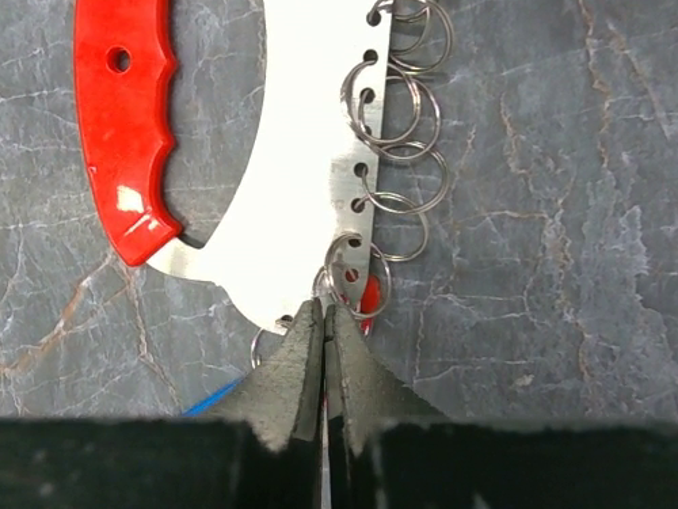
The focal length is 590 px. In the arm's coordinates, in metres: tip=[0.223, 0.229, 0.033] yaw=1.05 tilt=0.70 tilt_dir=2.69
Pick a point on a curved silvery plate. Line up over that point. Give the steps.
Curved silvery plate: pixel (301, 121)
Where the gripper would land: (329, 288)
Offset right in the picture ≈ -0.009 m
Offset up in the picture ≈ 0.047 m
Picture right, in the arm's axes = (cos(yaw), sin(yaw)) = (cos(1.05), sin(1.05)) = (0.498, 0.867)
Picture up, in the arm's axes = (-sin(yaw), cos(yaw)) = (-0.867, 0.498)
Move = offset right * picture right + offset up * picture up = -0.009 * (0.498, 0.867) + 0.047 * (-0.867, 0.498) = (-0.045, 0.016) m
Target = tip + move = (0.223, 0.229) + (-0.045, 0.016) = (0.178, 0.245) m
Distance to move = sqrt((-0.045)^2 + 0.016^2) = 0.048 m
Lined up already (within 0.02 m)? 0.048 >= 0.02, so no
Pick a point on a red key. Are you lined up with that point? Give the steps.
Red key: pixel (373, 300)
Where the gripper would land: (329, 288)
Offset right in the picture ≈ 0.013 m
Offset up in the picture ≈ -0.004 m
Picture right, in the arm's axes = (cos(yaw), sin(yaw)) = (cos(1.05), sin(1.05)) = (0.498, 0.867)
Picture up, in the arm's axes = (-sin(yaw), cos(yaw)) = (-0.867, 0.498)
Move = offset right * picture right + offset up * picture up = 0.013 * (0.498, 0.867) + (-0.004) * (-0.867, 0.498) = (0.010, 0.009) m
Target = tip + move = (0.223, 0.229) + (0.010, 0.009) = (0.233, 0.238) m
Distance to move = sqrt(0.010^2 + 0.009^2) = 0.013 m
Lined up (within 0.02 m)? 0.013 < 0.02, so yes
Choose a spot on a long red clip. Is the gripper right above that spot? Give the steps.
Long red clip: pixel (122, 94)
Where the gripper would land: (329, 288)
Offset right in the picture ≈ -0.059 m
Offset up in the picture ≈ 0.055 m
Picture right, in the arm's axes = (cos(yaw), sin(yaw)) = (cos(1.05), sin(1.05)) = (0.498, 0.867)
Picture up, in the arm's axes = (-sin(yaw), cos(yaw)) = (-0.867, 0.498)
Move = offset right * picture right + offset up * picture up = -0.059 * (0.498, 0.867) + 0.055 * (-0.867, 0.498) = (-0.077, -0.024) m
Target = tip + move = (0.223, 0.229) + (-0.077, -0.024) = (0.146, 0.205) m
Distance to move = sqrt((-0.077)^2 + (-0.024)^2) = 0.081 m
Lined up (within 0.02 m)? 0.081 >= 0.02, so no
